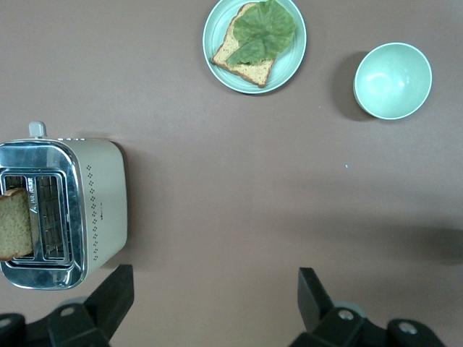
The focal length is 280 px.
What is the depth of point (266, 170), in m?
0.589
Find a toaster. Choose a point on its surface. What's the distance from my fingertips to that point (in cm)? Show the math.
Where the fingertips would meet: pixel (216, 282), depth ≈ 16.4 cm
Toaster: pixel (73, 177), depth ≈ 43.5 cm
Forward = object depth - fingertip depth = 43.5 - 16.4 = 27.1 cm
Right of the fingertips ≈ -24.0 cm
Down from the fingertips ≈ -6.1 cm
Total distance = sqrt(forward^2 + right^2 + down^2) = sqrt(27.1^2 + (-24.0)^2 + (-6.1)^2) = 36.7 cm
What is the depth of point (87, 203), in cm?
45.8
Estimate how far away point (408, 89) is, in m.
0.529
